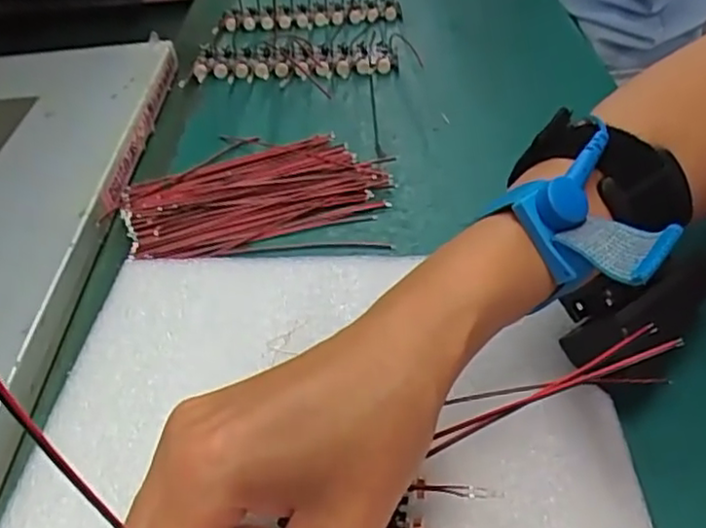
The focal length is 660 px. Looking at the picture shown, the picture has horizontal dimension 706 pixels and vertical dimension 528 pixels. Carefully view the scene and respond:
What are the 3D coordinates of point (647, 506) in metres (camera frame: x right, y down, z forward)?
(0.098, 0.081, 0.217)

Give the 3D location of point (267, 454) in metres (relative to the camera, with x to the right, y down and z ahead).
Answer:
(-0.021, 0.047, 0.162)

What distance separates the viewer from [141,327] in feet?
0.97

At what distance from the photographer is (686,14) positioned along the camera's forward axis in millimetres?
1008

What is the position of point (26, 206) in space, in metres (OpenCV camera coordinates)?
(-0.175, -0.031, 0.356)

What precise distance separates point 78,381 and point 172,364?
38 millimetres

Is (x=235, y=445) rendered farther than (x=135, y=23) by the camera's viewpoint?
No

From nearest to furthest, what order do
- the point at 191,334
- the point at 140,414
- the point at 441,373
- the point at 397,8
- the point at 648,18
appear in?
the point at 441,373 < the point at 140,414 < the point at 191,334 < the point at 397,8 < the point at 648,18

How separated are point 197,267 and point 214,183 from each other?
0.08 meters

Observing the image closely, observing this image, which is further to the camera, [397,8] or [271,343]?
[397,8]

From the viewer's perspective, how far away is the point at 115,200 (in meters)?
0.38

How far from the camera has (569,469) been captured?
8.98 inches

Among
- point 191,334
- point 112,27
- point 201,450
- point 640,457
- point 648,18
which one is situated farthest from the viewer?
point 648,18

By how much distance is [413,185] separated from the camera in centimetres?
38.7

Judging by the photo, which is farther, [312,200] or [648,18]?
[648,18]

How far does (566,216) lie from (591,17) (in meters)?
0.94

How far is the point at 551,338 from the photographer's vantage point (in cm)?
26.5

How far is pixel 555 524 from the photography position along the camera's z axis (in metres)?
0.21

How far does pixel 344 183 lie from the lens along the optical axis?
382 mm

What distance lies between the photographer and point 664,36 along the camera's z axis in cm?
102.0

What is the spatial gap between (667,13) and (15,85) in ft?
3.05

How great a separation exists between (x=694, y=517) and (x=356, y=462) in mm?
128

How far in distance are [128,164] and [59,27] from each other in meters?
0.37
